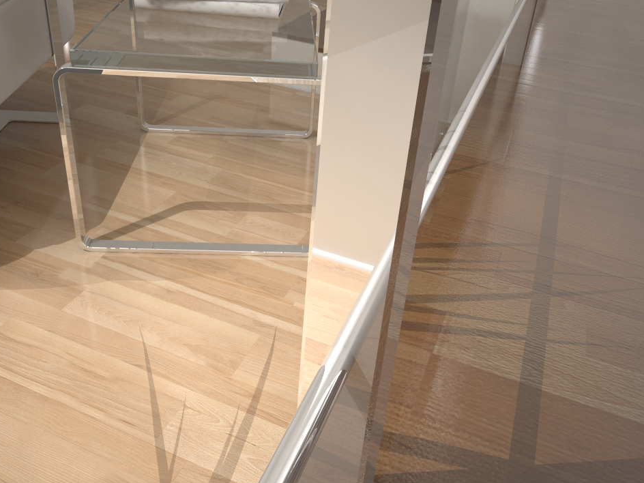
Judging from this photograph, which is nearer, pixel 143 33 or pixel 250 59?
pixel 250 59

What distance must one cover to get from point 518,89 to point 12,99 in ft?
4.86

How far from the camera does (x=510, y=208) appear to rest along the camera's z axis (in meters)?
0.53

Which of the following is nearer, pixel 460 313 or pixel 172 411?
pixel 460 313

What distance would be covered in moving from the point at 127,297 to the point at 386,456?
32.6 inches

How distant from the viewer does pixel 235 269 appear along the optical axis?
1.14 meters

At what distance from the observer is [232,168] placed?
1.45 meters

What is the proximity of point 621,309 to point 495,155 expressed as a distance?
0.75ft

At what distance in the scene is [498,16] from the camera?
1.55 meters

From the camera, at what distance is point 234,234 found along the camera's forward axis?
123 cm

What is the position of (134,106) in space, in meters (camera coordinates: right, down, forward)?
(-0.55, -0.39, 1.71)

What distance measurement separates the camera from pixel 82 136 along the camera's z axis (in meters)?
1.54

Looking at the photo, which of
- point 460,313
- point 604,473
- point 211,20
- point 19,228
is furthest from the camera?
point 19,228

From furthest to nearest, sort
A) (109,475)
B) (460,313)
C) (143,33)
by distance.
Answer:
(143,33), (109,475), (460,313)

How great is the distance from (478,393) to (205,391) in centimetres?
63

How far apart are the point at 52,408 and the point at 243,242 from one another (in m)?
0.46

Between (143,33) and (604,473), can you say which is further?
(143,33)

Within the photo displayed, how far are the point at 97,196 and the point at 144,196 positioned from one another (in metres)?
0.10

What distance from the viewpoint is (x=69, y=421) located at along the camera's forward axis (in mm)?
863

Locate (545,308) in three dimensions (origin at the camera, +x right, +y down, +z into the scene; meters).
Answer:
(0.15, 0.05, 0.42)

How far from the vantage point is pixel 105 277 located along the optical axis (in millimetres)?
1103

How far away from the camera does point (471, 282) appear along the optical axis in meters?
0.44

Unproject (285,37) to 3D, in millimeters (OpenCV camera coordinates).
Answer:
(-67, -371, 1055)
